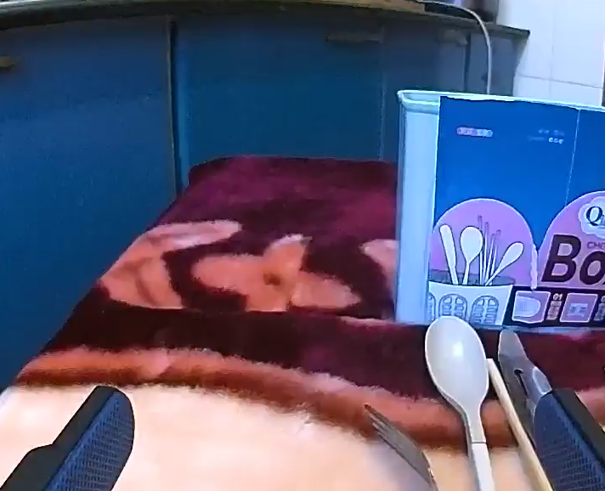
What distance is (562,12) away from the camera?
1.323 metres

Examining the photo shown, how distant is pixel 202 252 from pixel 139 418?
161 mm

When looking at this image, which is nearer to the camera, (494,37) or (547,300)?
(547,300)

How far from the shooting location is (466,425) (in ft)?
0.589

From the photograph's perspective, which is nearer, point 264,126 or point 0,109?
point 0,109

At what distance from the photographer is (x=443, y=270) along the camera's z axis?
252 mm

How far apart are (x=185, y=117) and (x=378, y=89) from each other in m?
0.440

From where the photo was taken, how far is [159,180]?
0.639 metres

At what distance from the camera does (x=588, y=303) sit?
24.4cm

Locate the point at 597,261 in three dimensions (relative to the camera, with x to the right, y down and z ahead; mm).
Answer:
(147, 8, 233)

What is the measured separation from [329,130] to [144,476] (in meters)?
0.762

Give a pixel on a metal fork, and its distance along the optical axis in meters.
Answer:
(411, 452), 0.177 meters

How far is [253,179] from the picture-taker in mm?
496

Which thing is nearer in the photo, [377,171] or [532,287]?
[532,287]

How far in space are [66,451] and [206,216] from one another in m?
0.331

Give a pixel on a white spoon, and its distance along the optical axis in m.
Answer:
(474, 430), 0.175 m

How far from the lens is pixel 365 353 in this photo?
0.236 metres

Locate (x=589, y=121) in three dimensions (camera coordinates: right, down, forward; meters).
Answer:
(0.129, -0.057, 0.207)

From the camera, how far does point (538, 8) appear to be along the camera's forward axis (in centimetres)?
137.0
